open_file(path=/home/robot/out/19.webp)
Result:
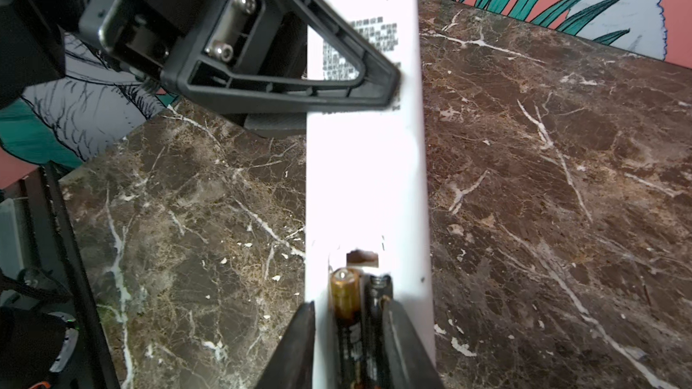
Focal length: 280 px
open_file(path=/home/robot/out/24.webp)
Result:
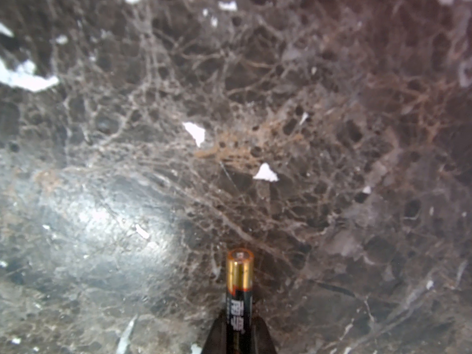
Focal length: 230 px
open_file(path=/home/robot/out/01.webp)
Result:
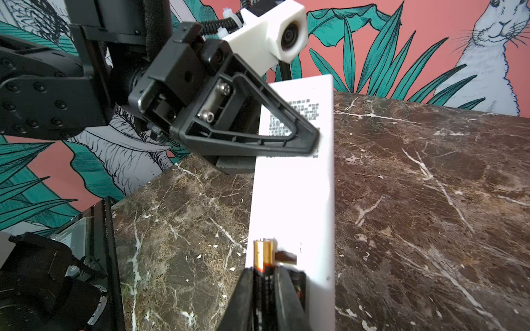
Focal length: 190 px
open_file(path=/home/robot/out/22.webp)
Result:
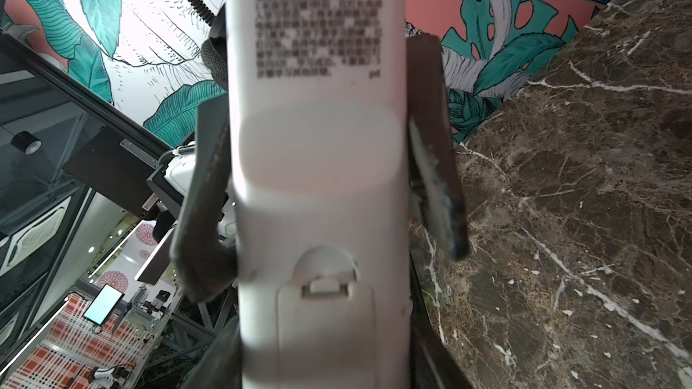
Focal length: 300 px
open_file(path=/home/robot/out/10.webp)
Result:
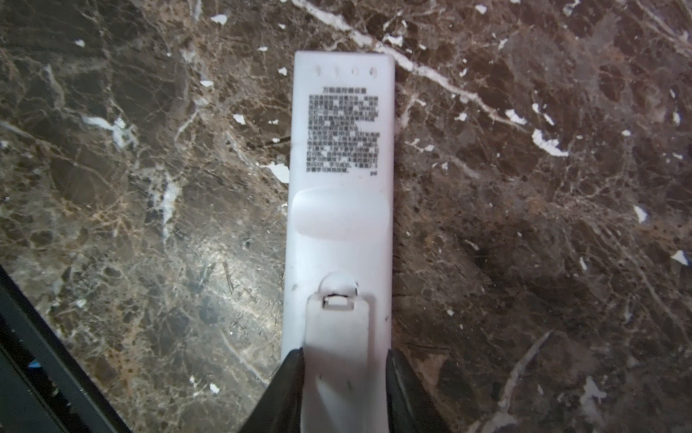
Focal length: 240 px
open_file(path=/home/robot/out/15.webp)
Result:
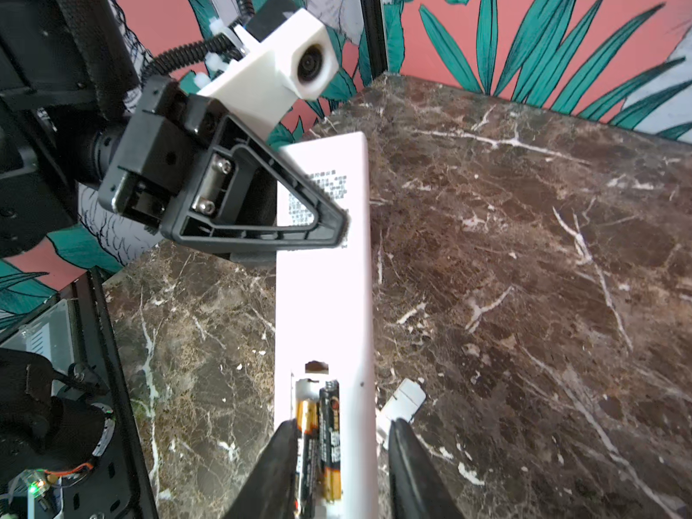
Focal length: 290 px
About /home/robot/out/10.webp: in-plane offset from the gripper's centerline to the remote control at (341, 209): 0.1 centimeters right, then 4.5 centimeters up
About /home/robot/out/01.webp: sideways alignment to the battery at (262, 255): 0.1 centimeters right
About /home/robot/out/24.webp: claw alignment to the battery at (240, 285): 0.2 centimeters right, then 2.3 centimeters up
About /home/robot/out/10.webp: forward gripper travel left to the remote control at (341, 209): 3.6 centimeters
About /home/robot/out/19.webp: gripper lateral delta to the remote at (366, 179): 0.9 centimeters right
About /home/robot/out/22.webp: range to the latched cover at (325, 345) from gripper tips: 2.3 centimeters
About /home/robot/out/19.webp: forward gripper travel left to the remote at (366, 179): 3.1 centimeters
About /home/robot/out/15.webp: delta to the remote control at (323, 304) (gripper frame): 0.6 centimeters left, then 1.0 centimeters up, then 5.5 centimeters forward
